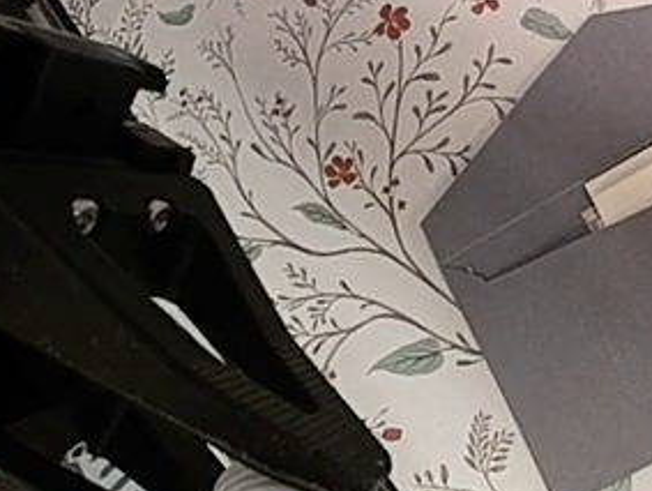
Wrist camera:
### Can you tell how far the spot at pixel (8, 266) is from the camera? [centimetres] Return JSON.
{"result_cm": 11.2}

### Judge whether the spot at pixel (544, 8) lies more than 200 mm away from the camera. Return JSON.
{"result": true}

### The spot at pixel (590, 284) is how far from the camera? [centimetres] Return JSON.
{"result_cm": 28.7}

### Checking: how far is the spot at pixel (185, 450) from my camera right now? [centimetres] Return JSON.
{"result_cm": 15.1}

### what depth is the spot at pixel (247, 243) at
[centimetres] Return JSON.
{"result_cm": 37.6}

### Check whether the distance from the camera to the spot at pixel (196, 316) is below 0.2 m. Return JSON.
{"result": true}

